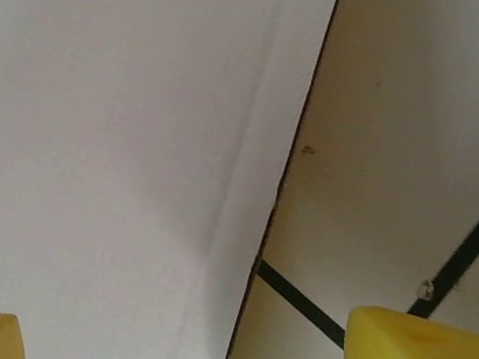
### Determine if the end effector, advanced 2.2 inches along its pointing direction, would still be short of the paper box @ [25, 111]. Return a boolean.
true

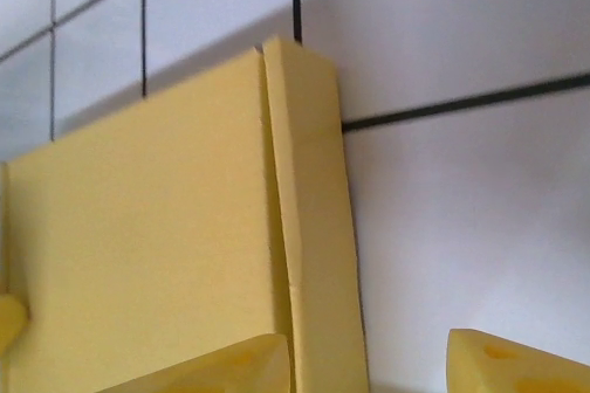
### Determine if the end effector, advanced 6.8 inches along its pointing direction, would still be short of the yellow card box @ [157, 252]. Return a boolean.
false

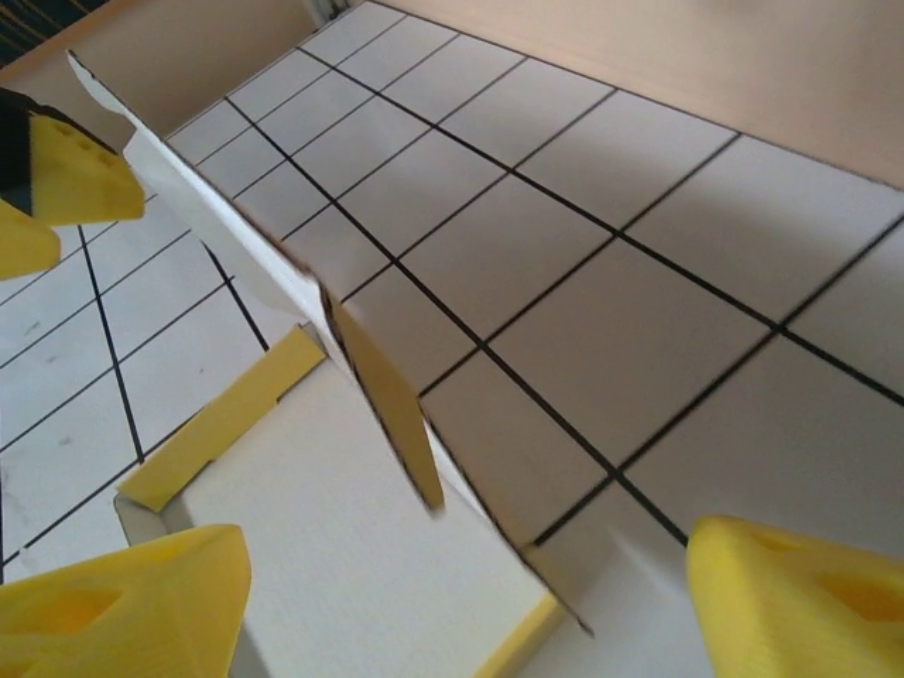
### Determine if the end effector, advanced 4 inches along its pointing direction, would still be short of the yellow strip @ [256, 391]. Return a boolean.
true

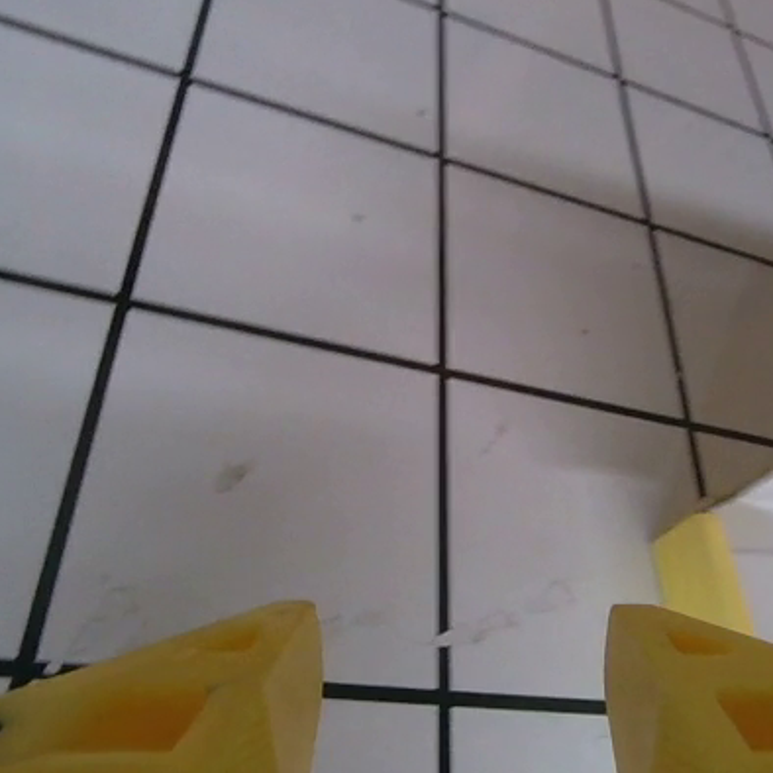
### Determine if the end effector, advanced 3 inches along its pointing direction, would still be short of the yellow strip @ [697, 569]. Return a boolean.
true

